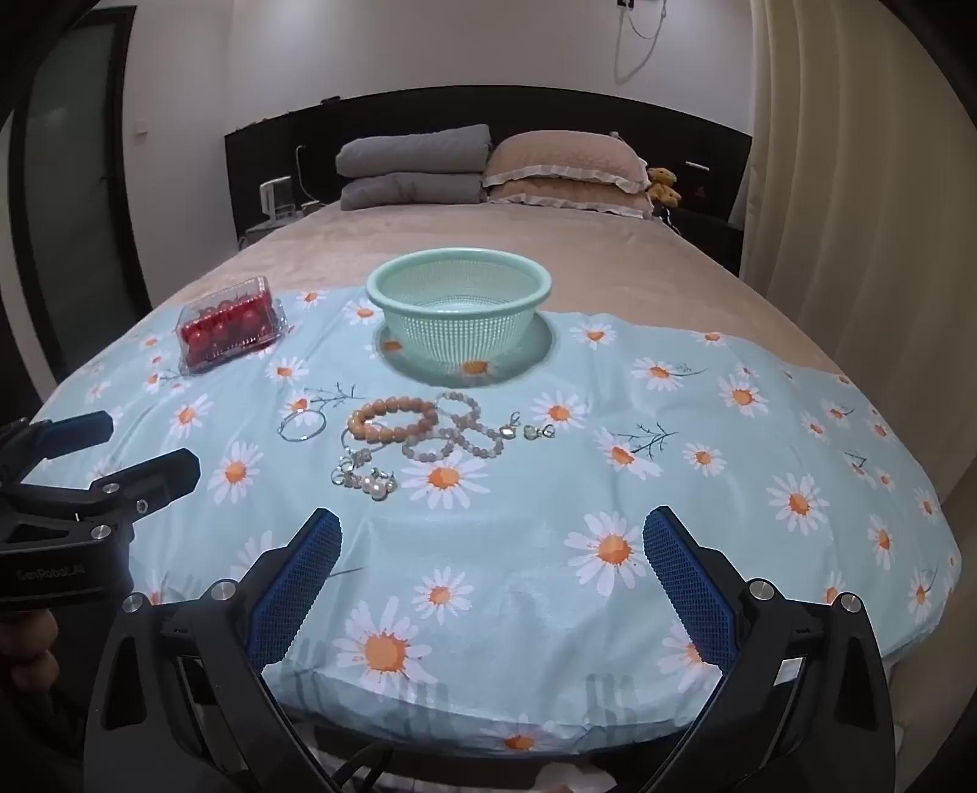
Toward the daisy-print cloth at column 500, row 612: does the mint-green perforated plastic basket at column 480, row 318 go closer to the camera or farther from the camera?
Closer.

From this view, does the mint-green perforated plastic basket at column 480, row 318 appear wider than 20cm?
No.

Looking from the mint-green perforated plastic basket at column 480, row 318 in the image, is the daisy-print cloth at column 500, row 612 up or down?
Down.

